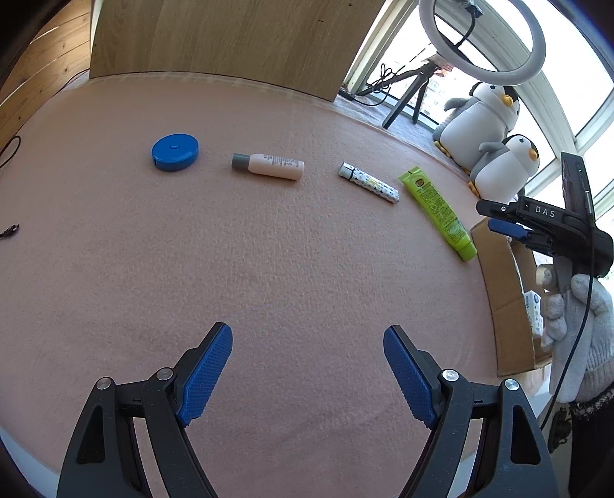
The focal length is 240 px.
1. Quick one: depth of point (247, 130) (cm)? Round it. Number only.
25
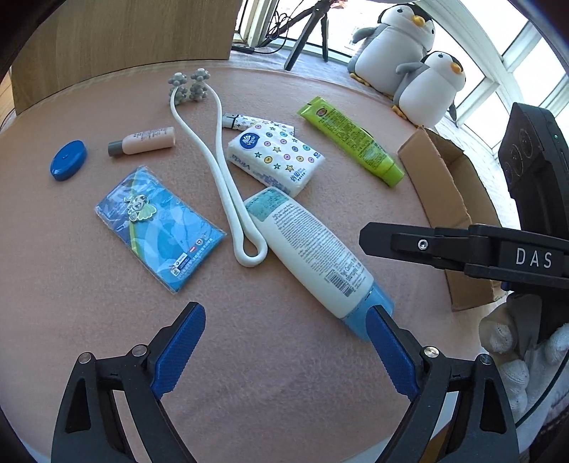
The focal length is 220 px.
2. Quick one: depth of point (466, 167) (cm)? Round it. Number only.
30
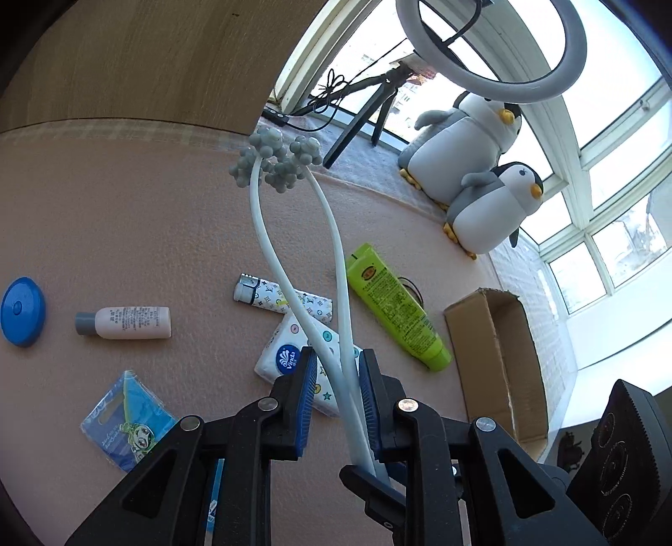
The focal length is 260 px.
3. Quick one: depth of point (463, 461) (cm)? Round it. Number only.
6
